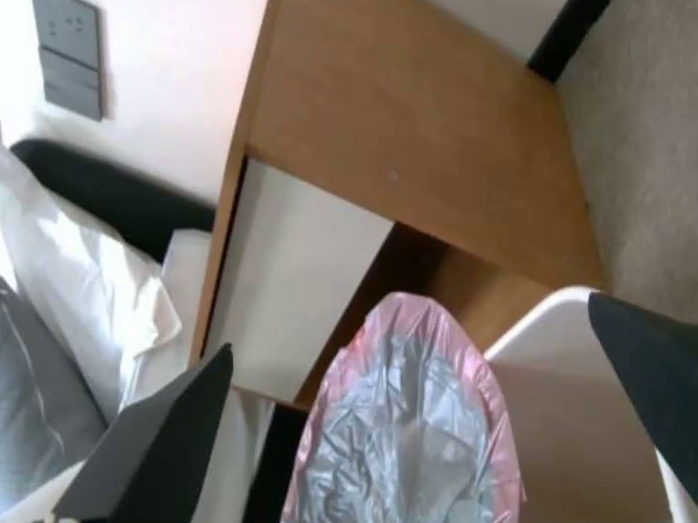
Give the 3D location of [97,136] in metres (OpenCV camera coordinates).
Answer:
(-0.458, -0.173, 0.845)

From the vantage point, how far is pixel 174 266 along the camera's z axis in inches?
33.34

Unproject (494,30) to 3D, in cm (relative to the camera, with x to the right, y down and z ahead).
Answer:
(21.9, -26.1, 65.4)

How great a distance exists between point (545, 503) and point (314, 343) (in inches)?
12.37

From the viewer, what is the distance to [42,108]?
815mm

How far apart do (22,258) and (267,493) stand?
529 mm

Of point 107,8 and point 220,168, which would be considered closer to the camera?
point 107,8

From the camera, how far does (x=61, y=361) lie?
0.806 metres

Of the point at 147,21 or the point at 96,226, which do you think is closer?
the point at 147,21

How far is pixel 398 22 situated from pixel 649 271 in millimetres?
379

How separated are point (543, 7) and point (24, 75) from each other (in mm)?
836

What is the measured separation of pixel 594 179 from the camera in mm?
573

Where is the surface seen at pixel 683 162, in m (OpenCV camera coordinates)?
(0.367, -0.081, 0.457)

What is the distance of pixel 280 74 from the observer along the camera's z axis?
0.446m

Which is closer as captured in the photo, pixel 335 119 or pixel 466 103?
pixel 335 119

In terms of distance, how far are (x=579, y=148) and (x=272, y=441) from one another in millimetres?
584

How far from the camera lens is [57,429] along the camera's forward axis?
74.5 cm

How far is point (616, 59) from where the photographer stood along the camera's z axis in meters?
0.574

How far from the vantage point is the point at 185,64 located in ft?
2.417

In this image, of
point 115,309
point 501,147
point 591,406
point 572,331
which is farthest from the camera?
point 115,309

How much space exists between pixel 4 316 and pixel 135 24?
0.419 metres

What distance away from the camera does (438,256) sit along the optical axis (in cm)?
79.6

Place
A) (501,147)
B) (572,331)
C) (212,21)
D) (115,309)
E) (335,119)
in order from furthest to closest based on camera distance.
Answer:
(115,309) → (212,21) → (501,147) → (335,119) → (572,331)
